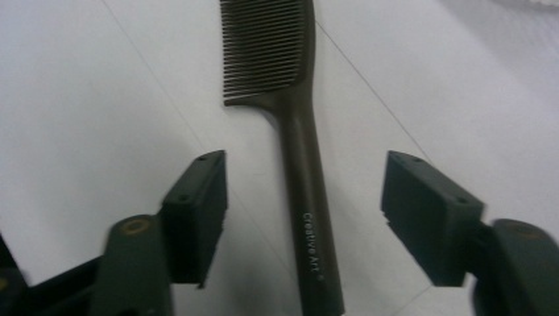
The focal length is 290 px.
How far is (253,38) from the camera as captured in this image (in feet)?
0.517

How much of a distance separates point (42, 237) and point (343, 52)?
0.186m

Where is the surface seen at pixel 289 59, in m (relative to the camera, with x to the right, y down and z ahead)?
(0.005, -0.052, 0.151)

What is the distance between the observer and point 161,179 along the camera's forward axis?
14.9 centimetres

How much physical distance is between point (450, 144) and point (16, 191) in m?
0.229

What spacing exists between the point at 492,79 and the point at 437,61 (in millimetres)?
31

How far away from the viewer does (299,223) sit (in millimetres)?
132

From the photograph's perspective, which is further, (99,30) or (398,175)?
(99,30)

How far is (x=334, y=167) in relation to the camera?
15.0 cm

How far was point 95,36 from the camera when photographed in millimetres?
162

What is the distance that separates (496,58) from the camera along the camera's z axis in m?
0.158

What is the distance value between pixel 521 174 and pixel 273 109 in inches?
5.25

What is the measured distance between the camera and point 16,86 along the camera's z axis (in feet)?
0.517

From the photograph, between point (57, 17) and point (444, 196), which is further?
point (57, 17)

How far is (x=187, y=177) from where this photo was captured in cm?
8.2

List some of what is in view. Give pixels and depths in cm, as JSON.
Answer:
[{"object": "comb", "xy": [303, 152], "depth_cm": 13.7}]

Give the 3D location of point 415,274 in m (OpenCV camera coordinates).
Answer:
(0.068, 0.058, 0.141)
